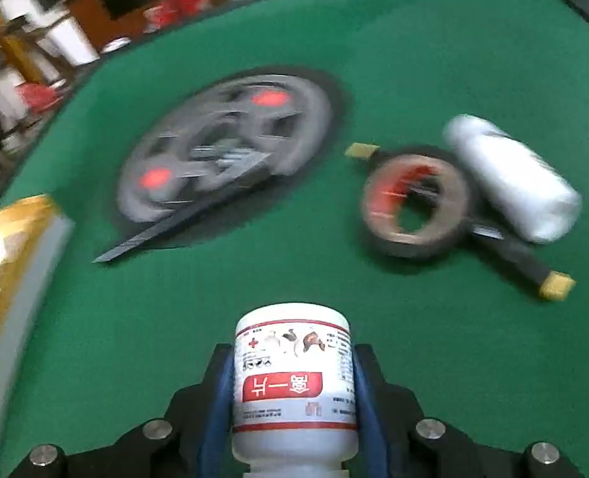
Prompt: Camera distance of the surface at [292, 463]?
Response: 8.5 cm or so.

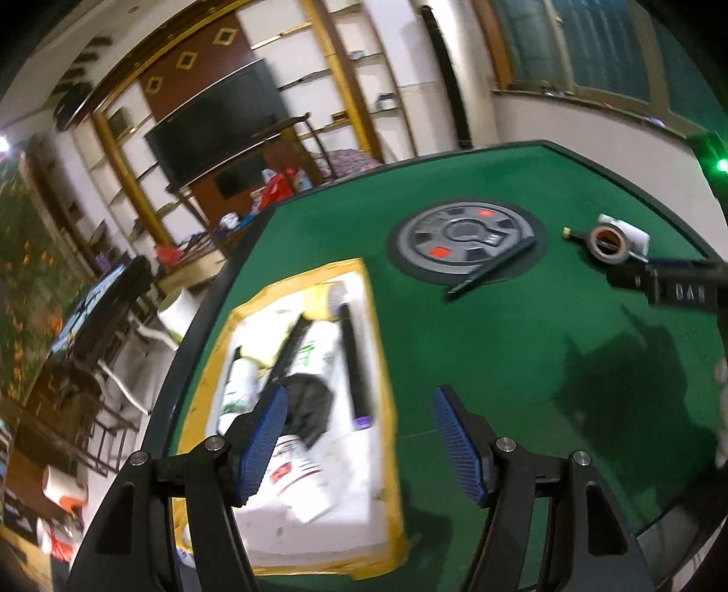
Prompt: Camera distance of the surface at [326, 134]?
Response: 190.0 cm or so.

